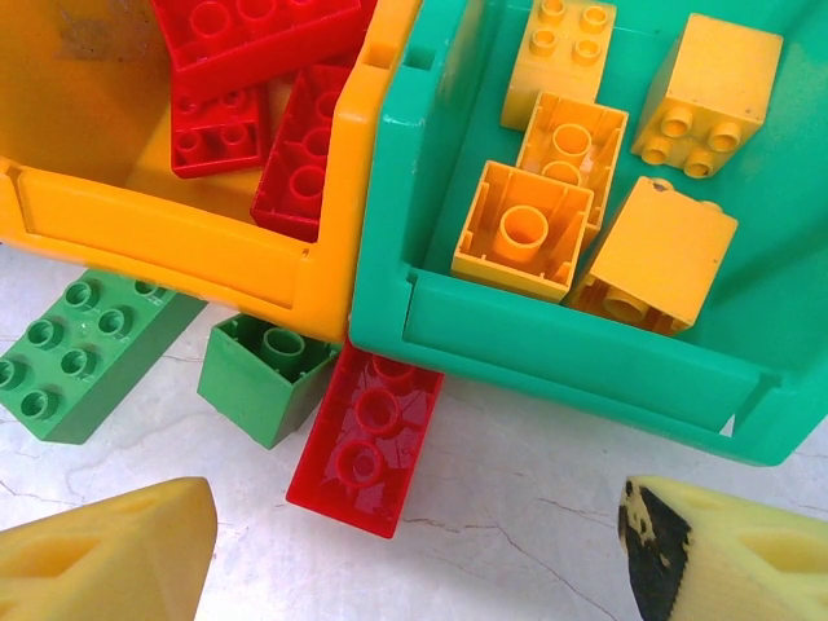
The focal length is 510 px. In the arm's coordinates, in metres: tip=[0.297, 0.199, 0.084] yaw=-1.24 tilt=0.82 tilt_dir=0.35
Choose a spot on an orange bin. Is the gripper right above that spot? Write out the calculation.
Orange bin: pixel (170, 238)
Where the gripper would land: (419, 503)
Offset right in the picture ≈ -0.071 m
Offset up in the picture ≈ 0.072 m
Picture right, in the arm's axes = (cos(yaw), sin(yaw)) = (cos(-1.24), sin(-1.24)) = (0.325, -0.946)
Picture up, in the arm's axes = (-sin(yaw), cos(yaw)) = (0.946, 0.325)
Move = offset right × picture right + offset up × picture up = -0.071 × (0.325, -0.946) + 0.072 × (0.946, 0.325) = (0.045, 0.091) m
New position = tip + move = (0.297, 0.199) + (0.045, 0.091) = (0.342, 0.290) m
Distance to move = √(0.045² + 0.091²) = 0.102 m
Lined up (within 0.02 m)? 0.102 ≥ 0.02, so no
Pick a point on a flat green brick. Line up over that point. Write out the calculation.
Flat green brick: pixel (84, 351)
Where the gripper would land: (419, 503)
Offset right in the picture ≈ -0.103 m
Offset up in the picture ≈ 0.044 m
Picture right, in the arm's axes = (cos(yaw), sin(yaw)) = (cos(-1.24), sin(-1.24)) = (0.325, -0.946)
Picture up, in the arm's axes = (-sin(yaw), cos(yaw)) = (0.946, 0.325)
Move = offset right × picture right + offset up × picture up = -0.103 × (0.325, -0.946) + 0.044 × (0.946, 0.325) = (0.008, 0.112) m
New position = tip + move = (0.297, 0.199) + (0.008, 0.112) = (0.305, 0.311) m
Distance to move = √(0.008² + 0.112²) = 0.112 m
Already lined up (within 0.02 m)? 0.112 ≥ 0.02, so no
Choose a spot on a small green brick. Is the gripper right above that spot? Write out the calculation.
Small green brick: pixel (265, 375)
Where the gripper would land: (419, 503)
Offset right in the picture ≈ -0.043 m
Offset up in the picture ≈ 0.034 m
Picture right, in the arm's axes = (cos(yaw), sin(yaw)) = (cos(-1.24), sin(-1.24)) = (0.325, -0.946)
Picture up, in the arm's axes = (-sin(yaw), cos(yaw)) = (0.946, 0.325)
Move = offset right × picture right + offset up × picture up = -0.043 × (0.325, -0.946) + 0.034 × (0.946, 0.325) = (0.018, 0.052) m
New position = tip + move = (0.297, 0.199) + (0.018, 0.052) = (0.315, 0.251) m
Distance to move = √(0.018² + 0.052²) = 0.055 m
Lined up (within 0.02 m)? 0.055 ≥ 0.02, so no
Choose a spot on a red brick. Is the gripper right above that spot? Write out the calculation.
Red brick: pixel (365, 441)
Where the gripper would land: (419, 503)
Offset right in the picture ≈ -0.015 m
Offset up in the picture ≈ 0.017 m
Picture right, in the arm's axes = (cos(yaw), sin(yaw)) = (cos(-1.24), sin(-1.24)) = (0.325, -0.946)
Picture up, in the arm's axes = (-sin(yaw), cos(yaw)) = (0.946, 0.325)
Move = offset right × picture right + offset up × picture up = -0.015 × (0.325, -0.946) + 0.017 × (0.946, 0.325) = (0.011, 0.020) m
New position = tip + move = (0.297, 0.199) + (0.011, 0.020) = (0.308, 0.219) m
Distance to move = √(0.011² + 0.020²) = 0.023 m
Lined up (within 0.02 m)? 0.023 ≥ 0.02, so no
